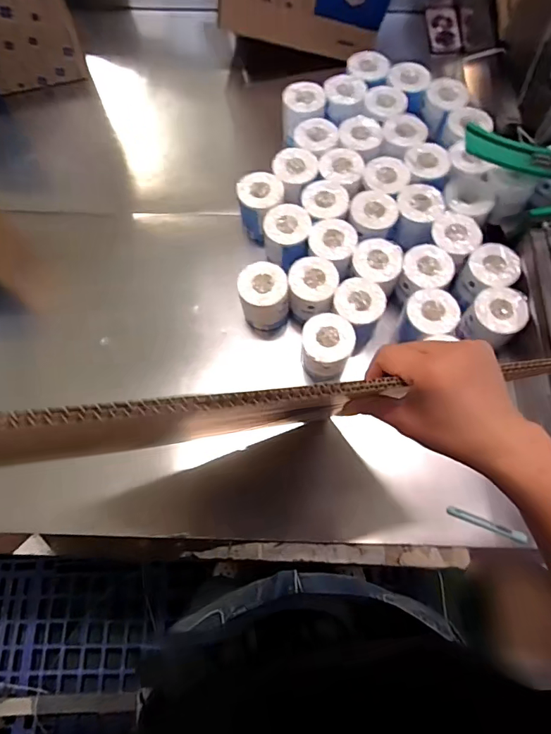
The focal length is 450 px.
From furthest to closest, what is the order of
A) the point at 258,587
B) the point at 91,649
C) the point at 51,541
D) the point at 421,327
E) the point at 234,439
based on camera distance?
1. the point at 91,649
2. the point at 234,439
3. the point at 421,327
4. the point at 51,541
5. the point at 258,587

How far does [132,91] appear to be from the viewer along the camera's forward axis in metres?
1.561

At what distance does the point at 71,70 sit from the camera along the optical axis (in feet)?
4.129

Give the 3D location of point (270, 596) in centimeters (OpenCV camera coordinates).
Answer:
(-0.5, 22.8, 44.1)

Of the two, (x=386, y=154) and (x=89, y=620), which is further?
(x=89, y=620)

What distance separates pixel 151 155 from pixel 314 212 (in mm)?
984

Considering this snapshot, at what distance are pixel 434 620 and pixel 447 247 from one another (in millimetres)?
712

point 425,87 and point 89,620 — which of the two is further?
point 89,620

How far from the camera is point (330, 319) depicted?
34.07 inches

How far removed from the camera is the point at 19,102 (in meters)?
1.302

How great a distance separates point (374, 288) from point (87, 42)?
1.327 m

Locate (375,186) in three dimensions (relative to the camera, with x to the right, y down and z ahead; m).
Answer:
(0.215, -0.387, 0.988)

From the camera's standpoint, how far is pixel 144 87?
61.30 inches

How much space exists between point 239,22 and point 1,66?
631mm

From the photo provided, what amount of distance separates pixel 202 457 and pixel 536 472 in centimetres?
76.1

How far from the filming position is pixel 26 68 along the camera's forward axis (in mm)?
1233

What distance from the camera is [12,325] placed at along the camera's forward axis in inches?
44.11

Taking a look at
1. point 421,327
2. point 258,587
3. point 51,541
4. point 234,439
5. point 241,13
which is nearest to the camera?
point 258,587

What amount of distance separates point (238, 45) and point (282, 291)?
1.029 m

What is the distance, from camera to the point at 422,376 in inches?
12.00

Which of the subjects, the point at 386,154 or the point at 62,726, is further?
the point at 62,726

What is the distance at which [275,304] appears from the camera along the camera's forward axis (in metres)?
0.902

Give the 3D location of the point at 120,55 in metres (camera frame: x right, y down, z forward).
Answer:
(-0.505, -1.012, 1.511)
